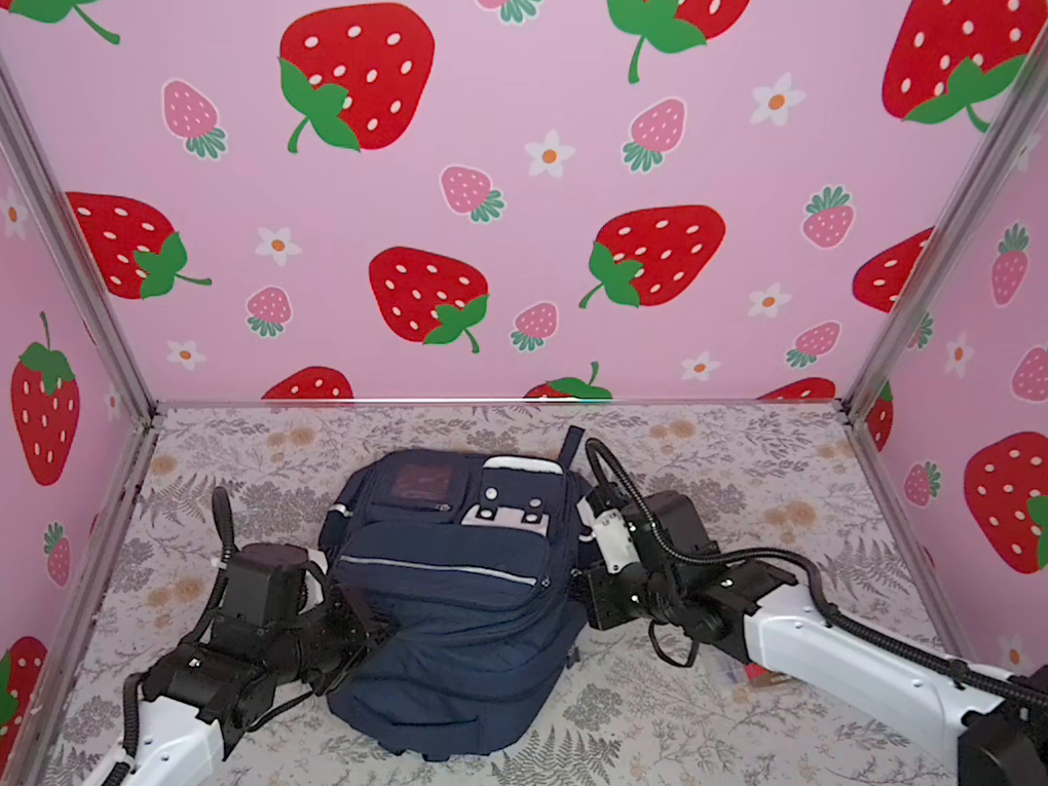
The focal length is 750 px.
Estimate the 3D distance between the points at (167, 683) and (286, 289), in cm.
70.5
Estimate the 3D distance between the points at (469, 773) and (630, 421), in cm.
62.4
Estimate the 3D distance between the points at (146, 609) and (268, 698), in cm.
47.4
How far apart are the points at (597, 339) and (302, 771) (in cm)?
75.6
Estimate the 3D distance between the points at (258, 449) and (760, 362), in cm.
82.2
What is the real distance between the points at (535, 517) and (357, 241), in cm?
46.6
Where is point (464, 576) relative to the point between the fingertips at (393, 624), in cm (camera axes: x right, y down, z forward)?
7.8, -4.7, 2.8
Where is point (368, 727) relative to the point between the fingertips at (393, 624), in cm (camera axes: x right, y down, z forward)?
-2.9, 11.8, 1.8
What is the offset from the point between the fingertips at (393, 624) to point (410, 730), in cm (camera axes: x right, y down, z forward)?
1.7, 12.1, 2.1
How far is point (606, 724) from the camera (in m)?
0.904
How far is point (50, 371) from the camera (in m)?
1.013
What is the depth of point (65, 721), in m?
0.917
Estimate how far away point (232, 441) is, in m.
1.203
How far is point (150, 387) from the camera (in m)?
1.254
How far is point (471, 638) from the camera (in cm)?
80.7
